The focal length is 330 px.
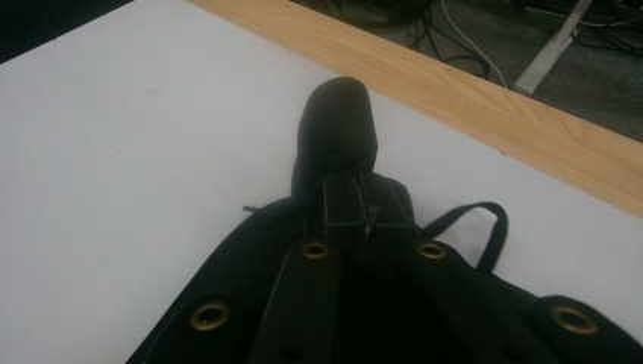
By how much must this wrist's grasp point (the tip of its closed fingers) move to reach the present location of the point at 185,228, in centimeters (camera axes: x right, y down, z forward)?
(-9.2, 2.0, 9.0)

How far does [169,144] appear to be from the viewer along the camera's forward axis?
0.784ft

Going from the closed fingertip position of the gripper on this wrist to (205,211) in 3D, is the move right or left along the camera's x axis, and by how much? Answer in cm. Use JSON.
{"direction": "left", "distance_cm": 8.2}

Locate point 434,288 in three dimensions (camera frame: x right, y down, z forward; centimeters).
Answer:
(2.1, 2.0, 6.1)

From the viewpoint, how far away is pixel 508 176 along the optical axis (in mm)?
221

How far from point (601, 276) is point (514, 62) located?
1338 millimetres

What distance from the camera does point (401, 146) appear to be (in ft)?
0.780

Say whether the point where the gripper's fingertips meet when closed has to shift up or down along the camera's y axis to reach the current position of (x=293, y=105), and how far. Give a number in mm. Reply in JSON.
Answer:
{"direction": "up", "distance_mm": 70}

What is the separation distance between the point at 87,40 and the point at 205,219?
0.792 ft

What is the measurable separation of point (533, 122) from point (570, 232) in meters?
0.115

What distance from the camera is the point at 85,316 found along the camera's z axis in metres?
0.173

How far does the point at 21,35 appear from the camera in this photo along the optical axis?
13.08 inches

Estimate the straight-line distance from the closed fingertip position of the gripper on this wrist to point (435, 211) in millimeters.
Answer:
115

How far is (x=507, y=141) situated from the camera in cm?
26.4

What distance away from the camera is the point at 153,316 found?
0.173m

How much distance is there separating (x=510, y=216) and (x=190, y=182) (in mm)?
208

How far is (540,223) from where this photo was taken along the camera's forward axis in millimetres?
202

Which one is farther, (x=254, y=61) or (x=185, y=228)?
(x=254, y=61)

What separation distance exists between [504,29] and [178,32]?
1.495m

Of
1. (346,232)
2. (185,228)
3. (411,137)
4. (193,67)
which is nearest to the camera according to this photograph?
(346,232)

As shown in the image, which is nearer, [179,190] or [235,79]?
[179,190]

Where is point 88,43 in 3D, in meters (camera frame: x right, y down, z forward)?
(-0.218, -0.131, 0.307)

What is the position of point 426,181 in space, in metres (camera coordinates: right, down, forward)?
(0.071, -0.001, 0.221)

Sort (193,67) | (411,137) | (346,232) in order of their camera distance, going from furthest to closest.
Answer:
(193,67), (411,137), (346,232)

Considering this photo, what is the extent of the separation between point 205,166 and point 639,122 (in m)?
1.444

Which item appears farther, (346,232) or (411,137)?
(411,137)

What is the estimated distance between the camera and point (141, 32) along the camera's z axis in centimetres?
31.7
